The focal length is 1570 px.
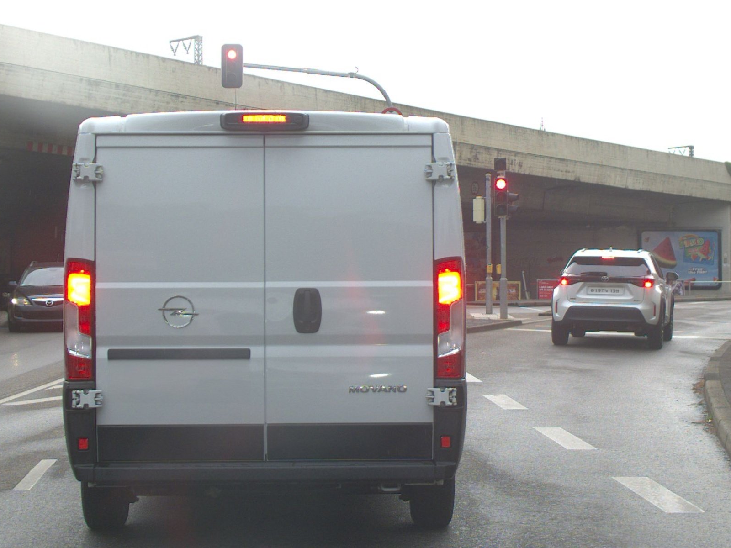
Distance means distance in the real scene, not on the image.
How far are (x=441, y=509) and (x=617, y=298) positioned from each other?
55.3 feet

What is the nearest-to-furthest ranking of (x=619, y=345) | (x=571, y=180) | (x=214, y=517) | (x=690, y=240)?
1. (x=214, y=517)
2. (x=619, y=345)
3. (x=571, y=180)
4. (x=690, y=240)

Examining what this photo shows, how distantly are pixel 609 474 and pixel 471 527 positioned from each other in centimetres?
332

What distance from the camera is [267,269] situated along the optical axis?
7.75 m

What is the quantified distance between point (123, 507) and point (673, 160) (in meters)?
60.8

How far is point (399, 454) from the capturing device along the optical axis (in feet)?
25.3

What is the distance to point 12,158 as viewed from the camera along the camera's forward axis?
4493 centimetres

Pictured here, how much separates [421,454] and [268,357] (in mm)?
891

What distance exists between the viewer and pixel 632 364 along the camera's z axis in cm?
2102

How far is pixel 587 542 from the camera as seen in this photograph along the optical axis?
8295 millimetres

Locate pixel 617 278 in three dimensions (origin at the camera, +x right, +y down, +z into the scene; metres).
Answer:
(3.93, 0.08, 24.58)

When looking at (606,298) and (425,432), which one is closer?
(425,432)

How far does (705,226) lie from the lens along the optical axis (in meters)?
72.9

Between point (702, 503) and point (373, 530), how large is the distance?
8.35 ft

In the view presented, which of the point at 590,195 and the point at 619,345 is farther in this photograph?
the point at 590,195

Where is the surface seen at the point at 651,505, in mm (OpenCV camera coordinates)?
(1729, 1392, 9500)

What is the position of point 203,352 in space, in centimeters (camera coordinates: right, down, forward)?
(-79, 38, 768)

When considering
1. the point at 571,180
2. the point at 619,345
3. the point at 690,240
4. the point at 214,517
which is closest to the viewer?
the point at 214,517

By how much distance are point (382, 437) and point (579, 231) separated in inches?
2616

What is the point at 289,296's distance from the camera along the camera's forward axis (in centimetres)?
773

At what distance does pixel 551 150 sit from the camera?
58.9m

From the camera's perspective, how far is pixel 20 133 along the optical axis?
42.3 m

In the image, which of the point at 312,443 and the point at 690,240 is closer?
the point at 312,443
